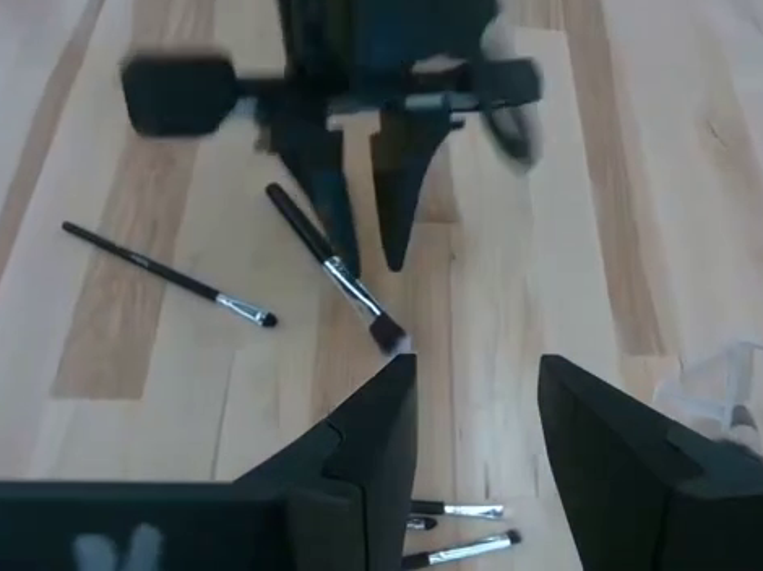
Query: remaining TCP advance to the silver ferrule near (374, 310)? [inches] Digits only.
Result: 7.2
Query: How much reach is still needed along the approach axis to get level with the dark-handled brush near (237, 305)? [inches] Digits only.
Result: 7.0
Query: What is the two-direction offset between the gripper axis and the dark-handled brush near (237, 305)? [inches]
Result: left: 4.7 and down: 2.4
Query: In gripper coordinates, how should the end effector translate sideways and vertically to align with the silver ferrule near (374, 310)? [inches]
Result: left: 1.6 and down: 2.6
